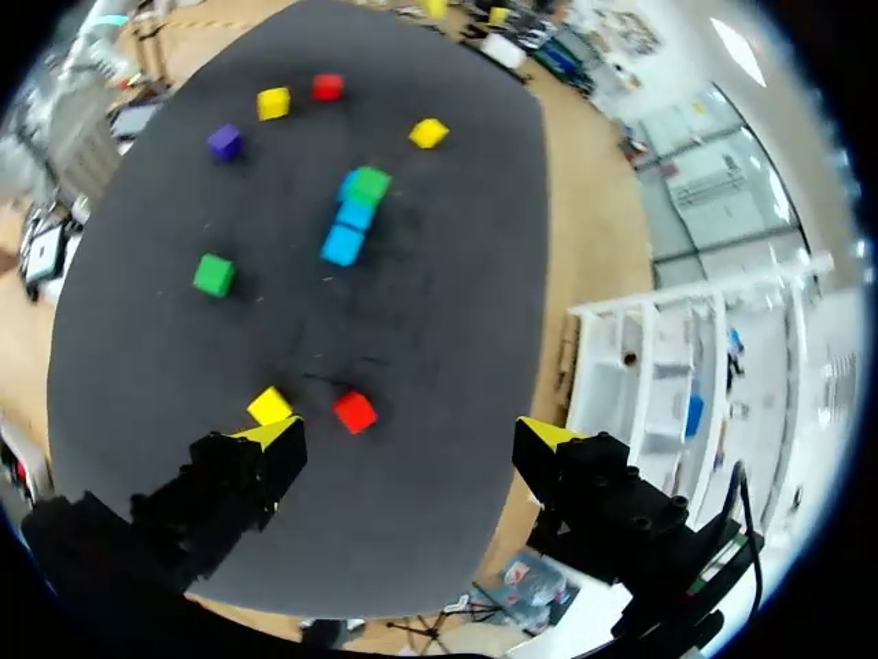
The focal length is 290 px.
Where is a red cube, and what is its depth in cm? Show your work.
Pixel: (354, 411)
Endpoints: (344, 395), (366, 427)
Apparent size = sqrt((366 - 344)^2 + (427 - 395)^2) = 39 px
True size ≈ 3.8 cm
Depth = focal length * true size / apparent size = 290 * 3.8 / 39 = 28.3 cm
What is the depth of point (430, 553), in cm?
31.2
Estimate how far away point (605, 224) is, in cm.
204.1
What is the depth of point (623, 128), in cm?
276.1
